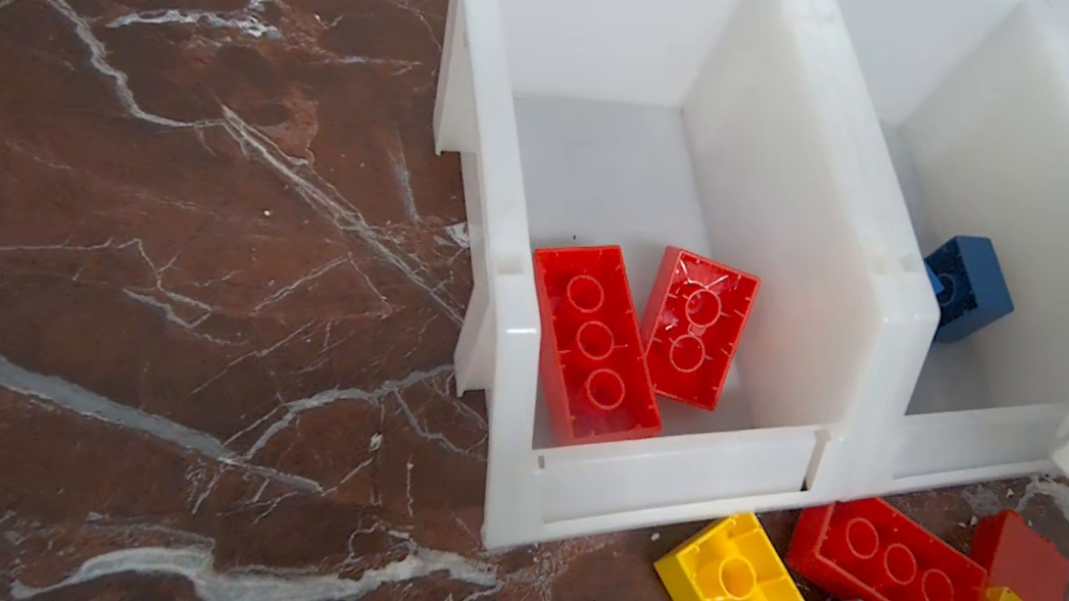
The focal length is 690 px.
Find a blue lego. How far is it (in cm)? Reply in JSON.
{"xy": [973, 296], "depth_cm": 27.9}
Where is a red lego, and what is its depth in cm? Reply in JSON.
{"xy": [700, 300], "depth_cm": 25.0}
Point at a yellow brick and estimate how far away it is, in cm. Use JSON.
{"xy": [728, 581], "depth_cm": 22.3}
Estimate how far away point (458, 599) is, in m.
0.212
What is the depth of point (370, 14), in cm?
27.7
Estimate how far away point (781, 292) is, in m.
0.240
